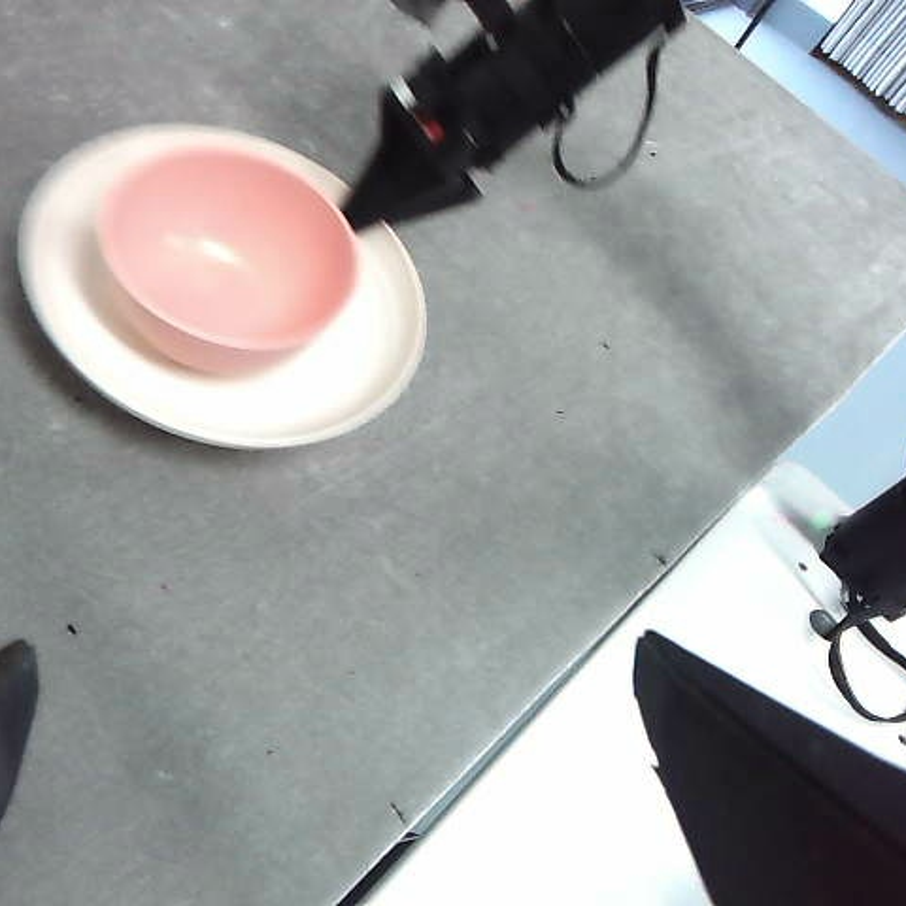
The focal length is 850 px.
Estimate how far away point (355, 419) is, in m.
0.445
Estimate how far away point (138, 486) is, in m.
0.412
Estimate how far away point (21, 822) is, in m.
0.322
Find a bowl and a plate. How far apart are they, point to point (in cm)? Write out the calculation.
Bowl: pixel (225, 255), depth ~ 48.6 cm
Plate: pixel (289, 389), depth ~ 46.0 cm
Offset across the image ~ 8.7 cm
Depth offset = 48.6 - 46.0 = 2.6 cm
Straight-line distance = sqrt(offset across the image**2 + depth offset**2) = sqrt(8.7**2 + 2.6**2) = 9.1 cm
